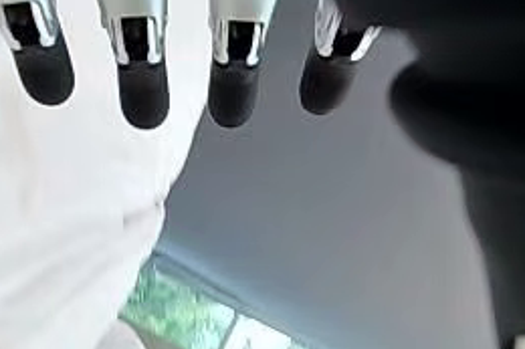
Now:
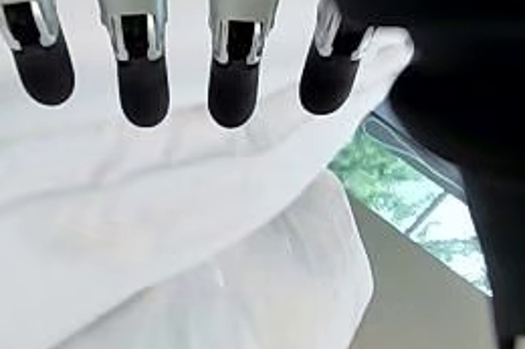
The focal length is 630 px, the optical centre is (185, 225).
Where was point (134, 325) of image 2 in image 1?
out of view
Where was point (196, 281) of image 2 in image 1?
out of view
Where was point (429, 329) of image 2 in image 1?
out of view
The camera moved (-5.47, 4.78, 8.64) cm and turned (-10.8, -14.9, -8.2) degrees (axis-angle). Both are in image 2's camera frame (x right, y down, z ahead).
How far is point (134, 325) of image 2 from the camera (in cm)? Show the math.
In image 1: out of view, so can't triangulate
Depth by eye ≈ 57.5 cm
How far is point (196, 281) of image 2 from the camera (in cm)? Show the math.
In image 1: out of view, so can't triangulate
Depth by eye ≈ 65.6 cm
